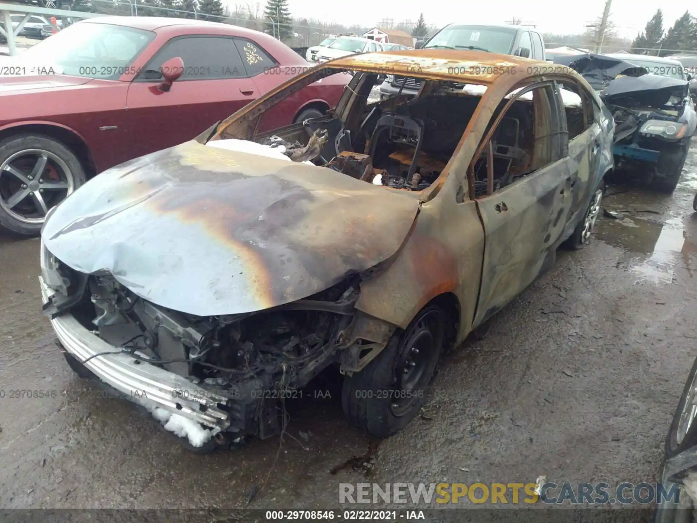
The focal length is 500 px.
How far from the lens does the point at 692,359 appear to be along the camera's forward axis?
3.36 meters

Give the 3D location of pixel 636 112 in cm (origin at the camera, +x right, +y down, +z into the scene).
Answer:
(383, -198, 661)

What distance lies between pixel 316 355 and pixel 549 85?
248cm

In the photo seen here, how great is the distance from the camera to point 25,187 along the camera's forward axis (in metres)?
4.22

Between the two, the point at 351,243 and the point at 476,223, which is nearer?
the point at 351,243

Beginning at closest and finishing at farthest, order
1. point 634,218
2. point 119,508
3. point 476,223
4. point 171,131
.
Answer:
point 119,508 → point 476,223 → point 171,131 → point 634,218

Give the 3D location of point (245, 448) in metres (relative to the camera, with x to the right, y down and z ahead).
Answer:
(-0.50, 0.91, 2.42)

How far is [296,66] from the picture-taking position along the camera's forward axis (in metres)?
5.96

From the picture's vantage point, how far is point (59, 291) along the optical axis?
8.09 feet

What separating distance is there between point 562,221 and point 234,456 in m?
2.68

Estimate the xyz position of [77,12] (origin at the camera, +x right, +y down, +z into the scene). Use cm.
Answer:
(-669, -616, 1232)

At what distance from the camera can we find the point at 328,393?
271 centimetres

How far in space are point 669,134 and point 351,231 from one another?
5.77 m

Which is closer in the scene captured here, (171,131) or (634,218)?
(171,131)

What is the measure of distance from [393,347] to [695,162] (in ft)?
31.2

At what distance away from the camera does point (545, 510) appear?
7.45ft

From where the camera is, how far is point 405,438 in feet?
8.46

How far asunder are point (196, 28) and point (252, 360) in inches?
169

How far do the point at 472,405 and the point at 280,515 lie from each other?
1252 mm

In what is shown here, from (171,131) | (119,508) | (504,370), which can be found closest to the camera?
(119,508)

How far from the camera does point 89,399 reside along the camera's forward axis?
2650mm

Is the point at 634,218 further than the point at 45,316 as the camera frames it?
Yes

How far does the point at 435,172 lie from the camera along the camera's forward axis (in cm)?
372
